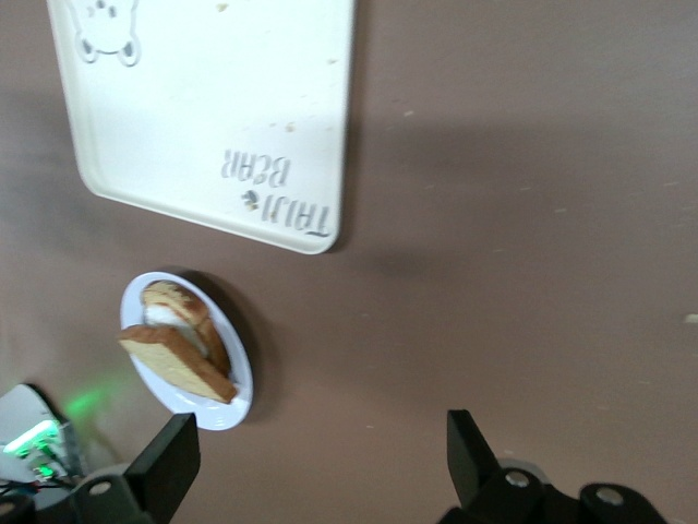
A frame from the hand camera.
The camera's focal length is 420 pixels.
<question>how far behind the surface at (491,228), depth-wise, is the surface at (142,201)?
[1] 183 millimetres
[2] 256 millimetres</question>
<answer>[1] 183 millimetres</answer>
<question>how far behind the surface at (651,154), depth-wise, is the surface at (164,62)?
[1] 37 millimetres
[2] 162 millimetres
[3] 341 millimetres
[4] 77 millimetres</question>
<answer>[2] 162 millimetres</answer>
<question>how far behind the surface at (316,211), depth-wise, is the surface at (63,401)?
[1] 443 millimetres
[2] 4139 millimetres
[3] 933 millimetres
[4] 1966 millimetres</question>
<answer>[1] 443 millimetres</answer>
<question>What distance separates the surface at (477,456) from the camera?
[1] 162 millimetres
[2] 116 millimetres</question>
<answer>[2] 116 millimetres</answer>
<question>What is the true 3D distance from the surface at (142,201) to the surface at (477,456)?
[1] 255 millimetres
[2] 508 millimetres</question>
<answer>[2] 508 millimetres</answer>
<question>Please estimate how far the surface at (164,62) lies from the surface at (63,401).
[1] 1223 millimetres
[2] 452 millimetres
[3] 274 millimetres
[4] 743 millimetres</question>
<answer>[4] 743 millimetres</answer>
